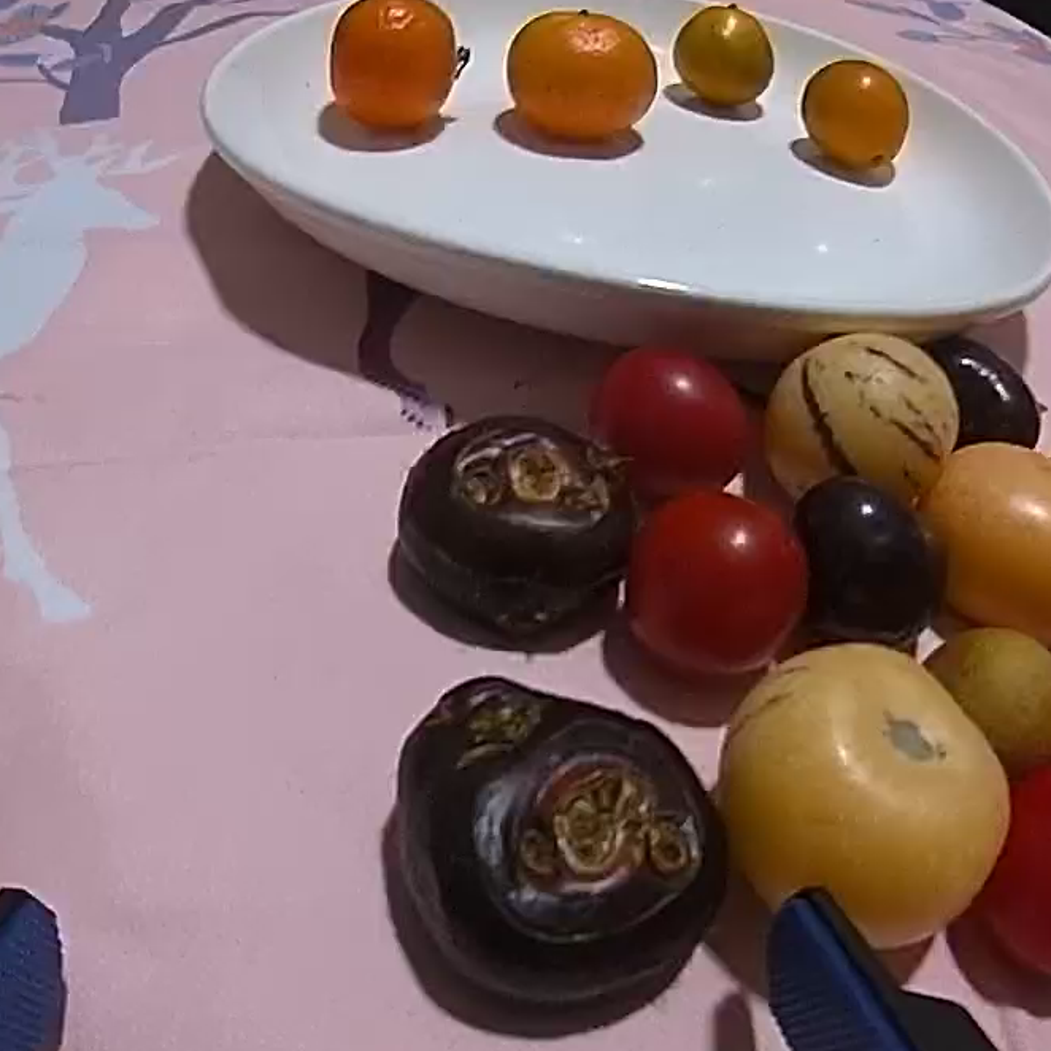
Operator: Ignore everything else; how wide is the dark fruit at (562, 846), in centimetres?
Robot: 4.4
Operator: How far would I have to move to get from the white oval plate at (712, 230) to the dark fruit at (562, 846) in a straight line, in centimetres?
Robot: 20.2
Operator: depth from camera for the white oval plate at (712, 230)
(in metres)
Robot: 0.248
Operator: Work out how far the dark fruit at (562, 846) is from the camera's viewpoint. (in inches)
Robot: 4.7
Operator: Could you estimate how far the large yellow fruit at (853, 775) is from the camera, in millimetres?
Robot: 114
